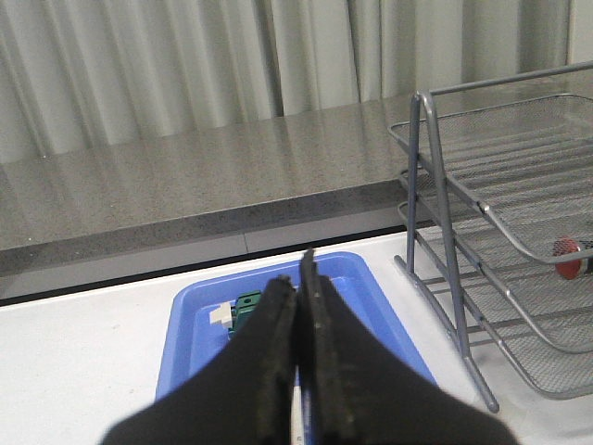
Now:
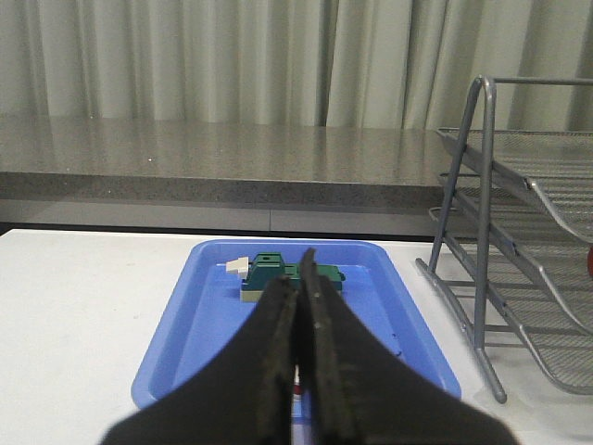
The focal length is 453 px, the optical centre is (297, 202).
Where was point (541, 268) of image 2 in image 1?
[508, 293]
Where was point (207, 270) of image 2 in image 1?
[192, 317]
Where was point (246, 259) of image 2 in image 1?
[227, 305]
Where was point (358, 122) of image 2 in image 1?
[315, 104]
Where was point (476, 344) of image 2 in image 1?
[463, 352]
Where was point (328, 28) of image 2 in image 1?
[264, 15]
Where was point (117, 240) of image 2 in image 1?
[97, 299]
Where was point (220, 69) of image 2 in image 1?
[164, 80]
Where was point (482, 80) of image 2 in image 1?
[420, 96]
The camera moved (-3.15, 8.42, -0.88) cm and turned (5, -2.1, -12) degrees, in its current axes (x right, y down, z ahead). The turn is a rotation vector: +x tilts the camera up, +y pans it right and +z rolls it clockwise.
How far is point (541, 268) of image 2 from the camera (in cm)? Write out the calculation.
Match in image 1: (508, 293)
Lens distortion: small
With the camera's turn undone = (508, 293) rotated by (-5, 2.1, 12) degrees = (505, 383)
Disparity in y = 383 − 268 = 115 px
Pixels from centre = 383 − 202 = 181 px
Depth = (focal length × move down − pixels from centre × move ahead) ÷ disparity = (453 × 8.42 − 181 × (-0.88)) ÷ 115 = (3814.26 − (-159.28)) ÷ 115 = 3973.54 ÷ 115 = 34.6 cm
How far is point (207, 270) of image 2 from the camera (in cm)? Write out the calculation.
Match in image 1: (192, 317)
Lens distortion: small
With the camera's turn undone = (192, 317) rotated by (-5, 2.1, 12) degrees = (181, 335)
Disparity in y = 335 − 270 = 65 px
Pixels from centre = 335 − 202 = 133 px
Depth = (focal length × move down − pixels from centre × move ahead) ÷ disparity = (453 × 8.42 − 133 × (-0.88)) ÷ 65 = (3814.26 − (-117.04)) ÷ 65 = 3931.3 ÷ 65 = 60.5 cm
